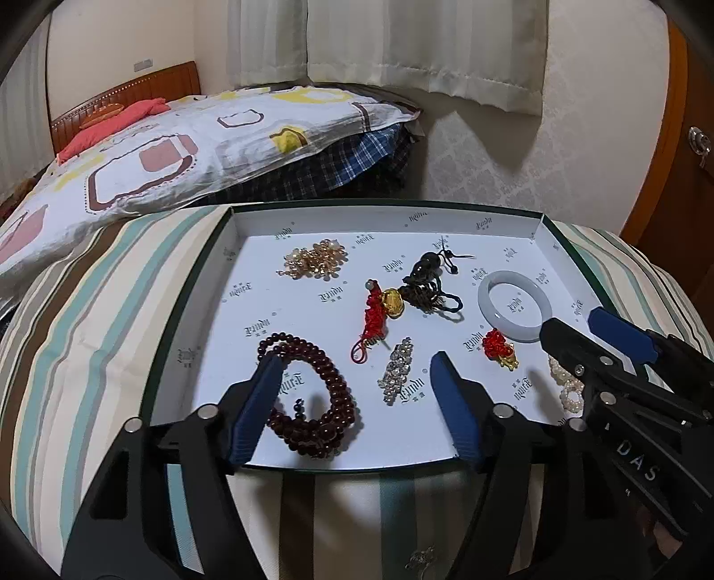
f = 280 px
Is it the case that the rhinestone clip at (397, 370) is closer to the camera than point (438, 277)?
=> yes
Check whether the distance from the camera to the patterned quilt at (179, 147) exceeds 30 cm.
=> yes
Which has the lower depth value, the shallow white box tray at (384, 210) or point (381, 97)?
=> Looks like the shallow white box tray at (384, 210).
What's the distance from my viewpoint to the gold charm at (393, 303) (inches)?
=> 7.4 in or so.
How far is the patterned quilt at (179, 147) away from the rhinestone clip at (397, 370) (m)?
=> It comes to 0.598 m.
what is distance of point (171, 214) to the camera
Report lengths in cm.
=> Point (171, 214) sits about 31.0 cm away.
